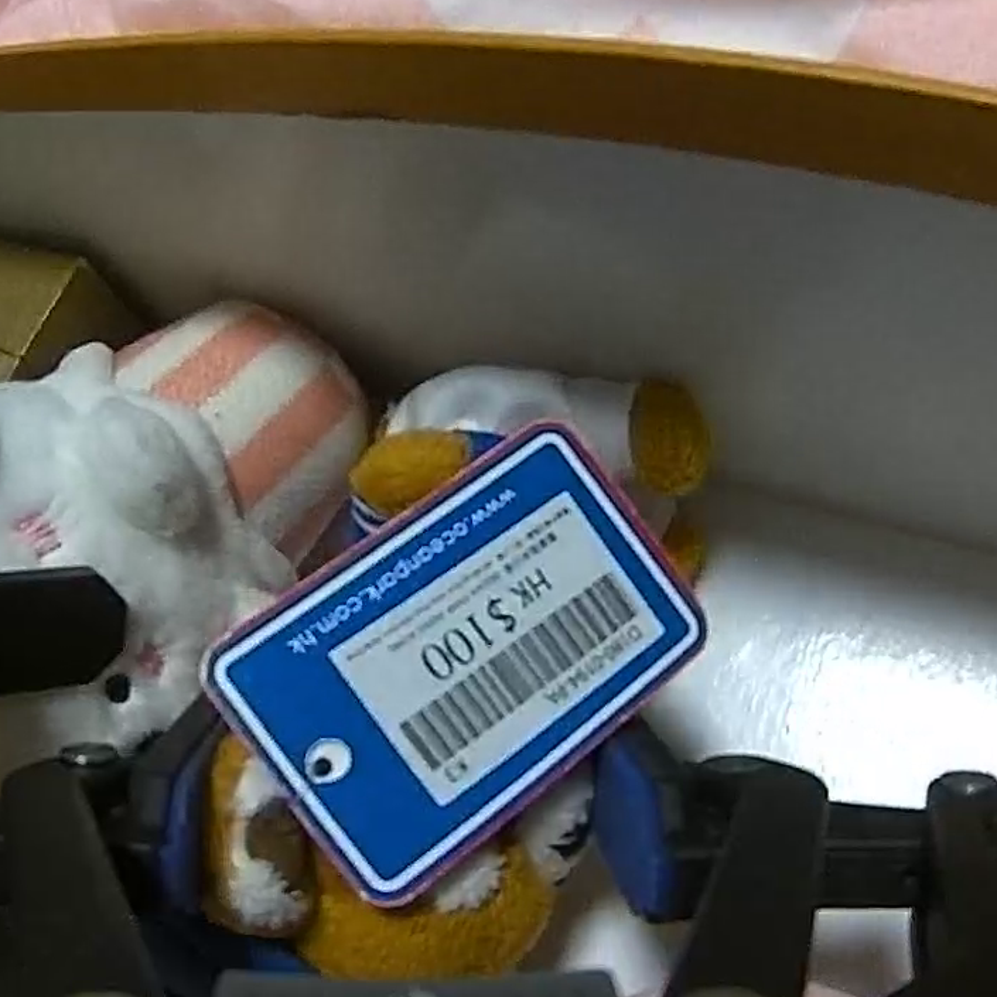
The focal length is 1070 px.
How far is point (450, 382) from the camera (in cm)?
18.8
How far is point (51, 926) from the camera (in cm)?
6.7
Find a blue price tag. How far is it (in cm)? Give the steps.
Pixel: (457, 678)
Edge pixels: (287, 794), (645, 529)
Span in the image = sqrt((645 - 287)**2 + (794 - 529)**2) = 445 px
Physical span ~ 5.3 cm
Distance = focal length * physical span / span in the image = 1070 * 5.3 / 445 = 12.7 cm
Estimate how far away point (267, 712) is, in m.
0.114
